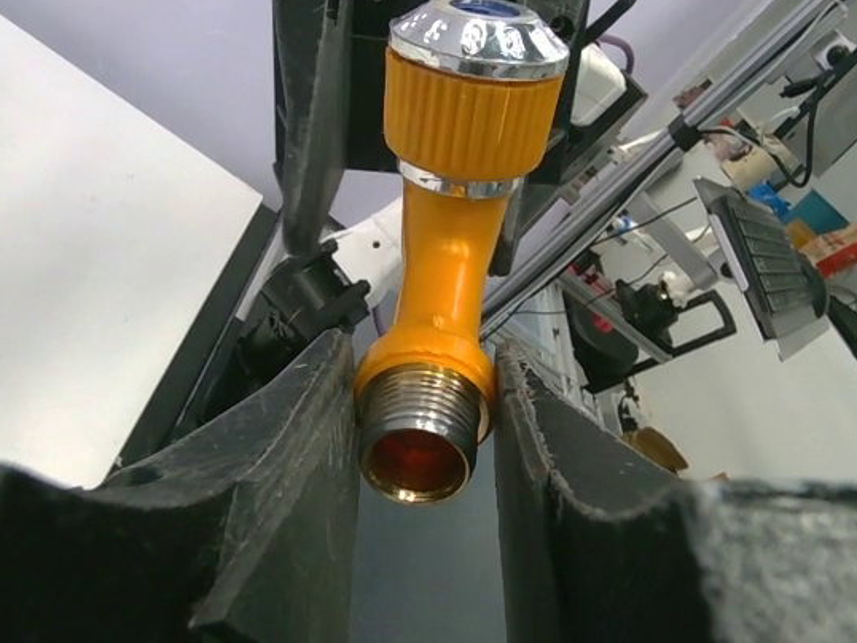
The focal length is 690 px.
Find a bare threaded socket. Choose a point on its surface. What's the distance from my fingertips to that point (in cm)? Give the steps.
Where the fingertips would meet: at (428, 345), depth: about 14.9 cm
Bare threaded socket: at (424, 408), depth: about 10.0 cm
Ahead = object depth - fingertip depth = 10.0 - 14.9 = -4.9 cm
Right of the fingertips: about 0.1 cm
Down from the fingertips: about 0.4 cm
Total distance = sqrt(ahead^2 + right^2 + down^2) = sqrt((-4.9)^2 + 0.1^2 + 0.4^2) = 4.9 cm
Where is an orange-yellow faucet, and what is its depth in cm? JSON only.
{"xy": [477, 58], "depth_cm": 11.5}
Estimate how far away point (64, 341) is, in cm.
54.0
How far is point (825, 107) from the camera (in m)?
0.596
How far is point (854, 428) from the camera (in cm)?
244.5
